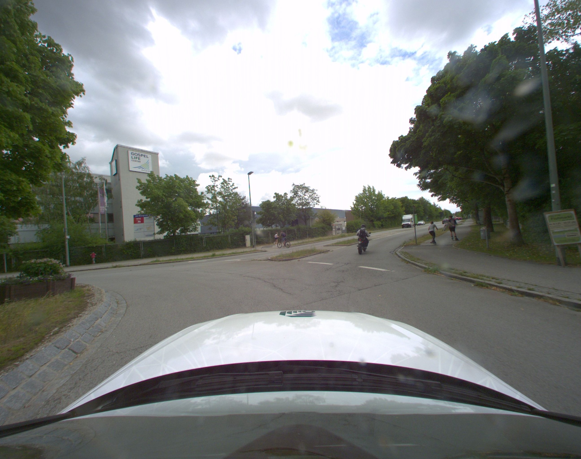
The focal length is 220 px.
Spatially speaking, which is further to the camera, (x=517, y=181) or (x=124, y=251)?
(x=124, y=251)

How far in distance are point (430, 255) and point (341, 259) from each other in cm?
397

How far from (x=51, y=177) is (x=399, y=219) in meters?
77.3

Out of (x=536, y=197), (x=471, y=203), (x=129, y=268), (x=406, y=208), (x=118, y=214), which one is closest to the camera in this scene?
(x=536, y=197)

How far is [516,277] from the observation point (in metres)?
5.26

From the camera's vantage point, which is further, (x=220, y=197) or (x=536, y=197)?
(x=220, y=197)

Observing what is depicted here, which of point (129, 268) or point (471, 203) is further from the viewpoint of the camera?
point (471, 203)

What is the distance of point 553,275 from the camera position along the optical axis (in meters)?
5.12

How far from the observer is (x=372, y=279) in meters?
6.35

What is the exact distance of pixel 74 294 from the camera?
5747 millimetres

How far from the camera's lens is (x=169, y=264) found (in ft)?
50.5

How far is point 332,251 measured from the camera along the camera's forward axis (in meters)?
15.1

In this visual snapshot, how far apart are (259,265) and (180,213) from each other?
14.0m

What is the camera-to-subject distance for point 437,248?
489 inches

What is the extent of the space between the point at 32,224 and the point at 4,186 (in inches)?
1638

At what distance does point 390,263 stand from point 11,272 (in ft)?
95.0

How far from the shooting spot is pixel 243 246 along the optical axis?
27.7 m

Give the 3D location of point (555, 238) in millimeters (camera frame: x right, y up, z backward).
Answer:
(7164, -282, -5972)

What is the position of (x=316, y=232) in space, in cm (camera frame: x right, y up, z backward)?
(373, -82, -3772)

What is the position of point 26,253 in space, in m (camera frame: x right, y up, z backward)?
(-22.96, -2.16, -18.60)

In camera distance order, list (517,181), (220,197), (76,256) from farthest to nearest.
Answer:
(220,197)
(76,256)
(517,181)

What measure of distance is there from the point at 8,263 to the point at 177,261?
14.4m

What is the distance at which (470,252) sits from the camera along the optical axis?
971cm
